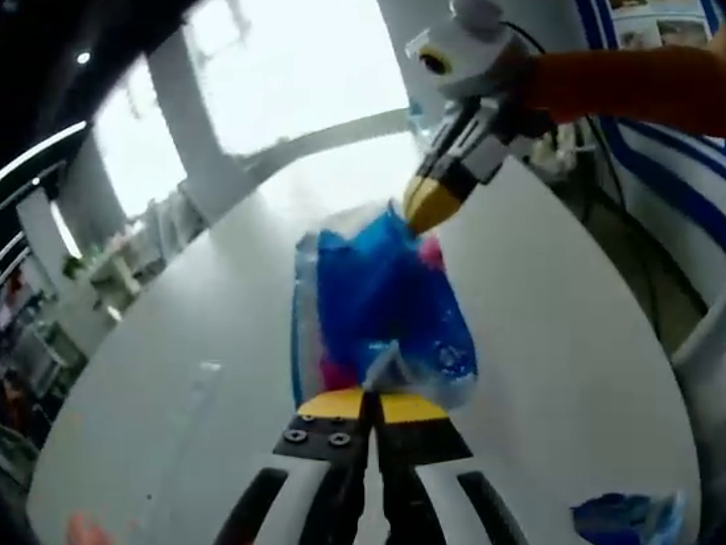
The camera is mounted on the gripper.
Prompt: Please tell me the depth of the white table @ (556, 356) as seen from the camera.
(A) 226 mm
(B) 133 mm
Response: (A) 226 mm

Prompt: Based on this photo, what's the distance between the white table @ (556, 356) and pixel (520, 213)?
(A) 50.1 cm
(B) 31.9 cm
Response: (B) 31.9 cm

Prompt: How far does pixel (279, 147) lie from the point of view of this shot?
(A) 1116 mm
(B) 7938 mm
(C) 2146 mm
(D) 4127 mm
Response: (C) 2146 mm

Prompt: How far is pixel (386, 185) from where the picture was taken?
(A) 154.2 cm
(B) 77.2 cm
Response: (B) 77.2 cm

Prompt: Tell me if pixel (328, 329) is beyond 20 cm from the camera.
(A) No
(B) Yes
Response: (A) No

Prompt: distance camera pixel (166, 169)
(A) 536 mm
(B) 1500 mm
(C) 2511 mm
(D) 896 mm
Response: (C) 2511 mm

